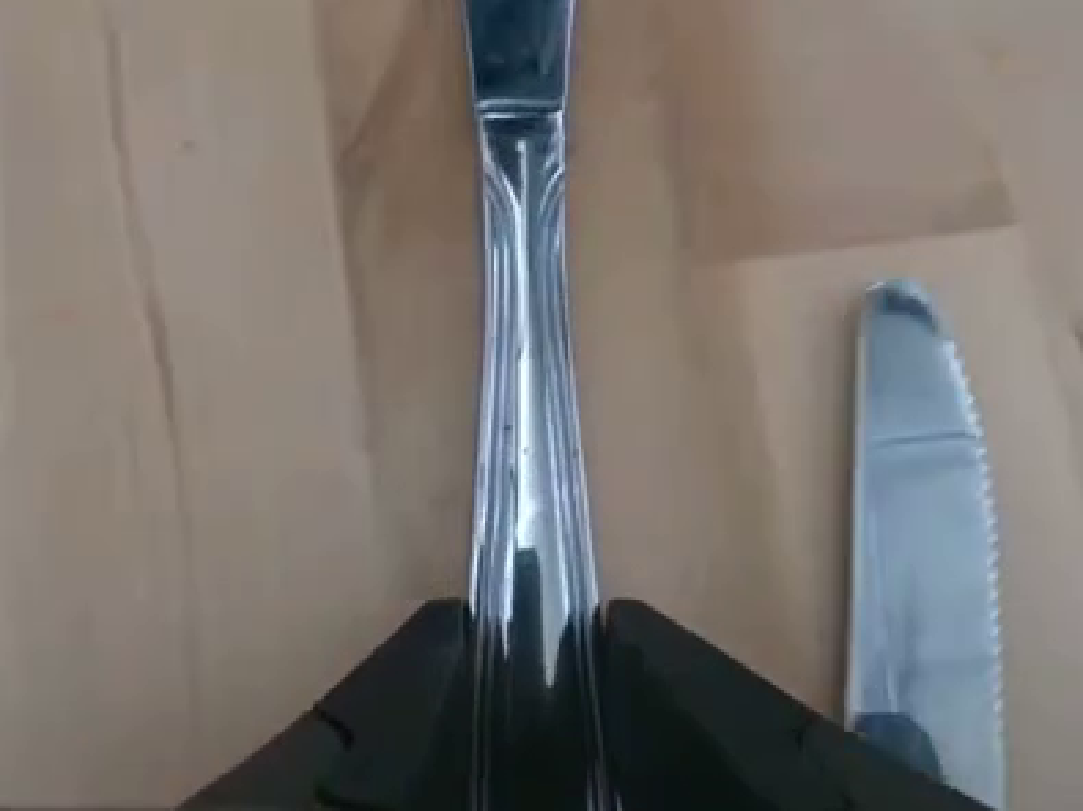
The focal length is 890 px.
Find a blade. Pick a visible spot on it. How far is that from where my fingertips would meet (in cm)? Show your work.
Where the fingertips would meet: pixel (549, 635), depth ~ 10.9 cm
Blade: pixel (925, 620), depth ~ 10.1 cm
Forward = object depth - fingertip depth = 10.1 - 10.9 = -0.8 cm
Right of the fingertips ~ 4.2 cm
Down from the fingertips ~ -0.3 cm
Total distance = sqrt(forward**2 + right**2 + down**2) = sqrt((-0.8)**2 + 4.2**2 + (-0.3)**2) = 4.3 cm
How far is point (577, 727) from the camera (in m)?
0.095
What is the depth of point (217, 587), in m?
0.098
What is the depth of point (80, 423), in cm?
10.3
